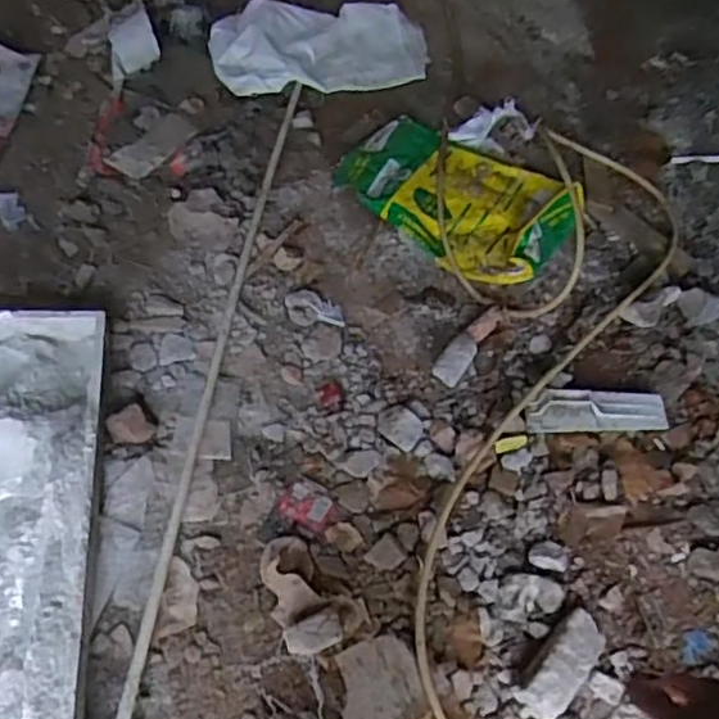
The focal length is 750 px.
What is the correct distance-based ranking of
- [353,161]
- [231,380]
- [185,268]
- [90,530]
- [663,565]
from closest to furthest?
[90,530], [663,565], [231,380], [185,268], [353,161]

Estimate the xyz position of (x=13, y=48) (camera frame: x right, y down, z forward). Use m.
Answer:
(-1.004, -0.903, 2.176)

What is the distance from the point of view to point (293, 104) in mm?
2154

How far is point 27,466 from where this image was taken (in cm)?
134.9

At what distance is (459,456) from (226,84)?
1310mm

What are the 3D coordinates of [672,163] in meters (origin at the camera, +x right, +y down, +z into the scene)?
(0.879, -0.550, 2.103)

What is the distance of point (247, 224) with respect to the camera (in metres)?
1.842

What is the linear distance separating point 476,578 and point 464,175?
3.529ft

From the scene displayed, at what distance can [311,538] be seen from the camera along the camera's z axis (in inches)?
55.22

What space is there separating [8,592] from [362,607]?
600mm

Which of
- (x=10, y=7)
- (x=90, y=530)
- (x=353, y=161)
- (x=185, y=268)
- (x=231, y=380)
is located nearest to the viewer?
(x=90, y=530)

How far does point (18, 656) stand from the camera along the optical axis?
116.9 centimetres

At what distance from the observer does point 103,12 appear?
7.524ft

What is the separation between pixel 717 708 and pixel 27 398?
1.242m

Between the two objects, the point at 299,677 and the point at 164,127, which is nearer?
the point at 299,677

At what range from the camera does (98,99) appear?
211.9 centimetres

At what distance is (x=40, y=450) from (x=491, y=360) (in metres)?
0.936

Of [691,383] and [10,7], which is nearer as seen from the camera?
[691,383]

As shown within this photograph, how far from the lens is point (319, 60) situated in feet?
7.507

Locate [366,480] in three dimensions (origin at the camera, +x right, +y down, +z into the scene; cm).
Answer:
(1.4, 23.7, 146.5)

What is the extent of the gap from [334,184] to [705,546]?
48.17 inches

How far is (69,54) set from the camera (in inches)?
86.29

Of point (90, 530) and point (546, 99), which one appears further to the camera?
point (546, 99)
